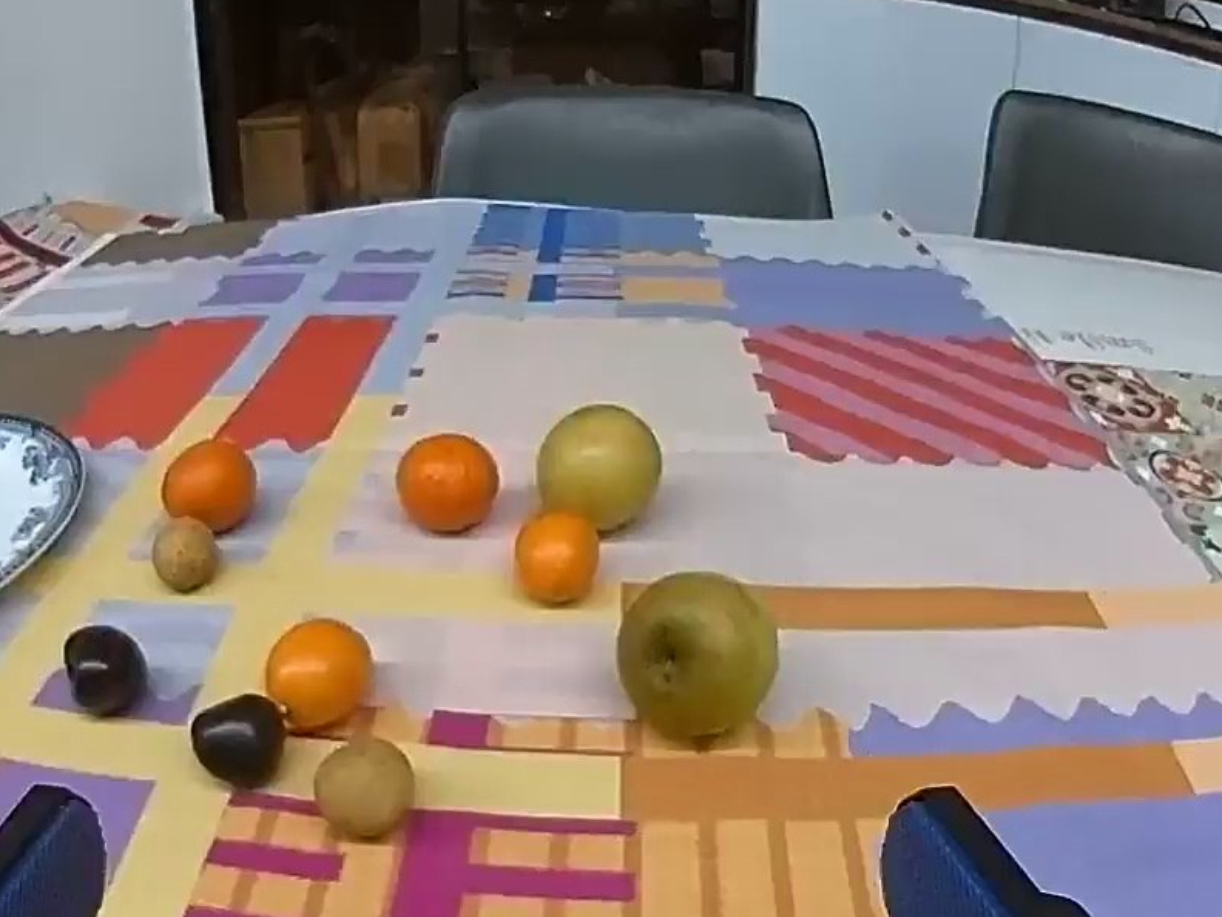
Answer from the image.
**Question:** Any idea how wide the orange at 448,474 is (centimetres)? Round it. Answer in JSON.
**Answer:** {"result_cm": 4}

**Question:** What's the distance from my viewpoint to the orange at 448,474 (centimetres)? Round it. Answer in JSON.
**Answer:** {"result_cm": 37}

